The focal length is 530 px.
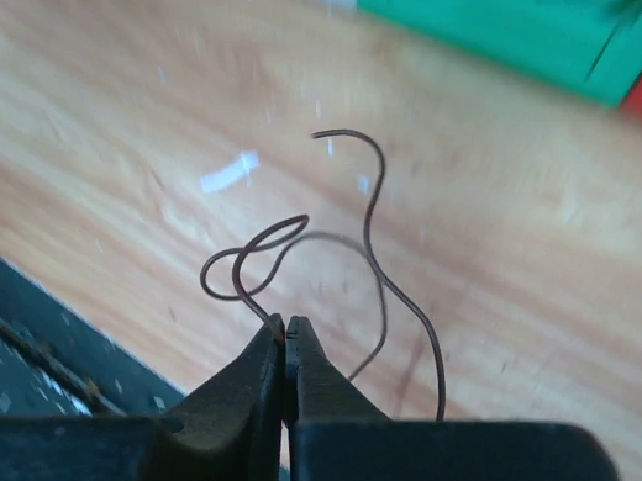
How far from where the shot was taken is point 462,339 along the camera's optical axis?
24.0cm

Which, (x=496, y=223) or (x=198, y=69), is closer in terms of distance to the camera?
(x=496, y=223)

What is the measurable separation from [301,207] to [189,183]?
65 millimetres

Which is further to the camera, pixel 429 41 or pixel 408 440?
pixel 429 41

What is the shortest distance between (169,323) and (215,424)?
0.707 feet

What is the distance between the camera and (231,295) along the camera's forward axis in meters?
0.271

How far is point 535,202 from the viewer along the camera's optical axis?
0.791ft

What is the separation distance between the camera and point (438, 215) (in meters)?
0.251

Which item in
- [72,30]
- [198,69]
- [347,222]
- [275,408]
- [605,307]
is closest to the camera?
[275,408]

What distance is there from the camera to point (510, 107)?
250 mm

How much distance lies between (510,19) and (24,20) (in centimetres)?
29.2

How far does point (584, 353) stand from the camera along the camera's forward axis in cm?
22.7

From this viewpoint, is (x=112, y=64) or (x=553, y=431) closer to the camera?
(x=553, y=431)

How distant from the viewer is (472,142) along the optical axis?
0.252m

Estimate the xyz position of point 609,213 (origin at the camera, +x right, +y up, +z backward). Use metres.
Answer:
(0.126, 0.011, -0.233)

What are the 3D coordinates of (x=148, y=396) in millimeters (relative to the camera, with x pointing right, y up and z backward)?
(-96, -87, -290)

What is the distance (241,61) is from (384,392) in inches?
7.41

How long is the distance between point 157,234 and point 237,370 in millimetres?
203

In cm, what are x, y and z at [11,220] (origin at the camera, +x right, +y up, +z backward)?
(-18.5, 1.2, -31.3)

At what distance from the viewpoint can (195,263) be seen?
0.914 ft

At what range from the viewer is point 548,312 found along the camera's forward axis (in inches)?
9.17

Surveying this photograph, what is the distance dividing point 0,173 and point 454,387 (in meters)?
0.290

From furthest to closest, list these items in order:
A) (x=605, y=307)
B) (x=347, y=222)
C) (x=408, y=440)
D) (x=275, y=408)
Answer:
(x=347, y=222)
(x=605, y=307)
(x=275, y=408)
(x=408, y=440)
